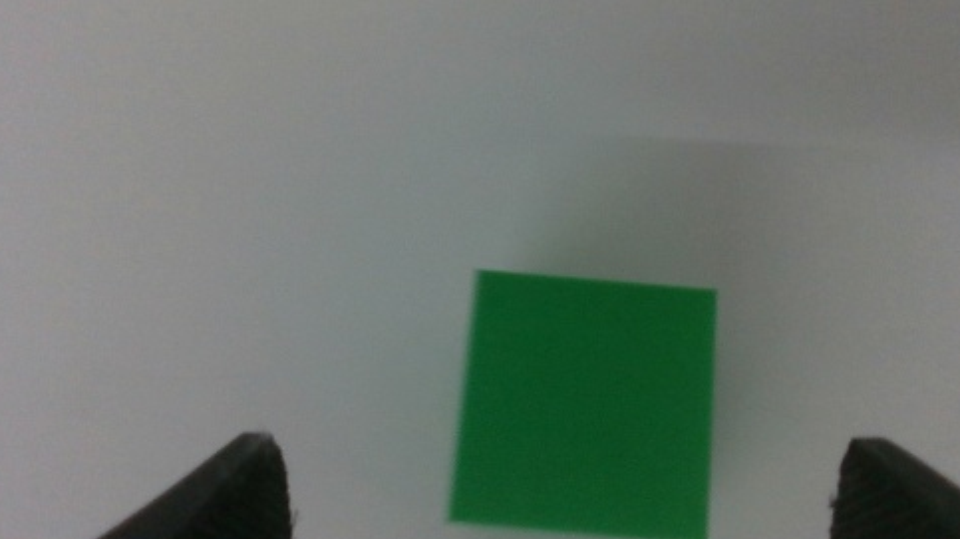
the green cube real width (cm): 5.0
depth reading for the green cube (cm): 17.8
